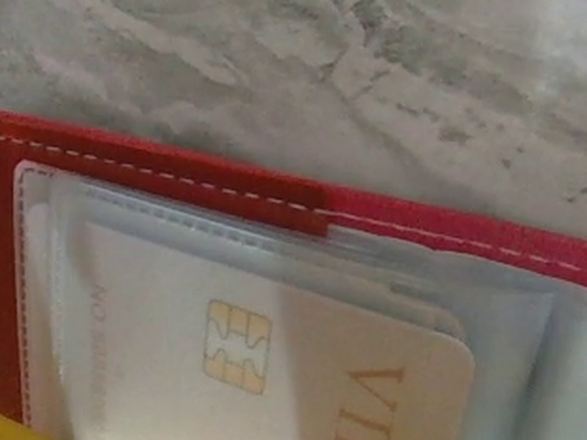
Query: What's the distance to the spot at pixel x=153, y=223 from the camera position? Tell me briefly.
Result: The distance from the camera to the spot at pixel x=153, y=223 is 9.5cm.
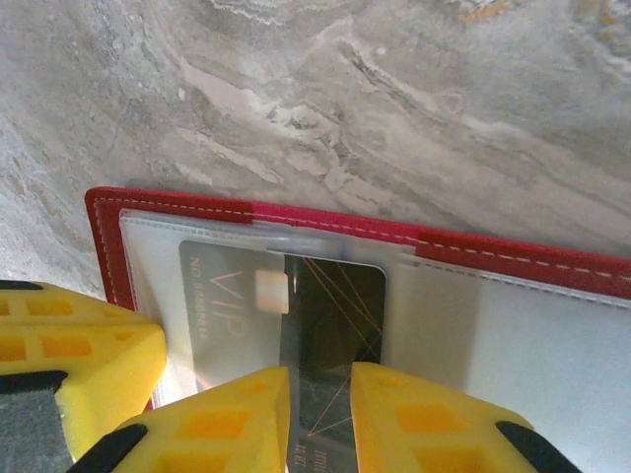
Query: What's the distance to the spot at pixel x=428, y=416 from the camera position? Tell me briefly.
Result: The distance from the camera to the spot at pixel x=428, y=416 is 7.1cm.
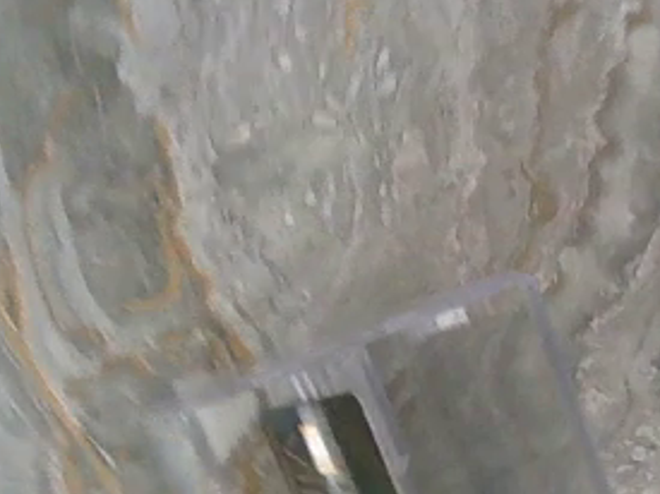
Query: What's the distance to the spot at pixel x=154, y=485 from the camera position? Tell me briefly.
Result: The distance from the camera to the spot at pixel x=154, y=485 is 21.9cm.
